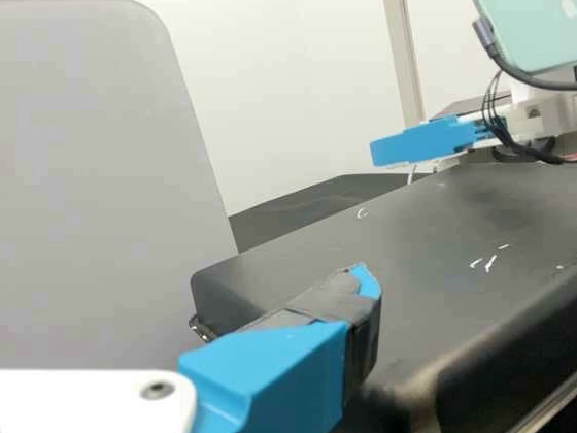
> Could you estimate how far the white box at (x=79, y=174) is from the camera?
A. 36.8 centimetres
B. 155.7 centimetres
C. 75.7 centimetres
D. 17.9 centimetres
A.
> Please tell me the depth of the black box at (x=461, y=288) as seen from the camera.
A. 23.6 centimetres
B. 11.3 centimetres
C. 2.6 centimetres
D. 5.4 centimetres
A.
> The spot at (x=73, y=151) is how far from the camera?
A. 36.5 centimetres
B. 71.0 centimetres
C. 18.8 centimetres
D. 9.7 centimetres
A.
